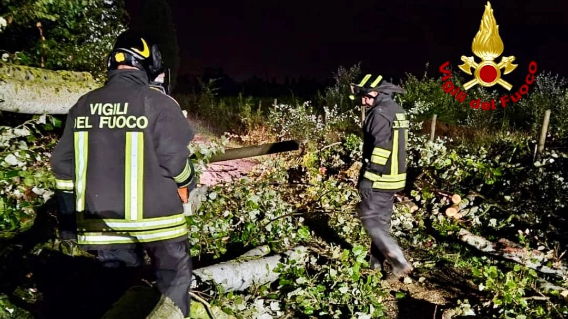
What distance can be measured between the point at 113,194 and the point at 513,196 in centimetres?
531

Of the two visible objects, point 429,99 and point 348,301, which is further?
point 429,99

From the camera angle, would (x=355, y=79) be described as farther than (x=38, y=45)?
Yes

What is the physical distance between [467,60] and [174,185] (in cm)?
747

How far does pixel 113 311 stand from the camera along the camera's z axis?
7.50 ft

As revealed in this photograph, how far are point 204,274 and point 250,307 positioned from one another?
447 millimetres

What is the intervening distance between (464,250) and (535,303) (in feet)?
4.74

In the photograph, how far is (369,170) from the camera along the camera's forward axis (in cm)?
397

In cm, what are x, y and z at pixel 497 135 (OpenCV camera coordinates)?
(371, -41, 713)

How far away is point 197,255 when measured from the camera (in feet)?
13.1

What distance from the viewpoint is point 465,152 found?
6578mm

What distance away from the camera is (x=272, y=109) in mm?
8453

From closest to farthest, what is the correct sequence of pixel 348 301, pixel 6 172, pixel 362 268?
pixel 6 172 < pixel 348 301 < pixel 362 268

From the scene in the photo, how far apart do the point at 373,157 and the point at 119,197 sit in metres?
2.42

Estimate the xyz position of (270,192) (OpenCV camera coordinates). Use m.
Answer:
(-0.17, 0.41, 5.05)

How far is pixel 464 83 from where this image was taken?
418 inches

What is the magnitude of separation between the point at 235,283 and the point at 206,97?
310 inches

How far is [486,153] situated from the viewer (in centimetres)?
638

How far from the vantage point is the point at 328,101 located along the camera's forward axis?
34.2ft

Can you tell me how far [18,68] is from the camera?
12.6ft

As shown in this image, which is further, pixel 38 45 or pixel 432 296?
pixel 38 45

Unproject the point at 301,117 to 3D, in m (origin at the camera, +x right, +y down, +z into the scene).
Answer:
(0.32, -0.78, 7.73)

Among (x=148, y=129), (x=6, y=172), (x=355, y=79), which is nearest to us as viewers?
(x=148, y=129)
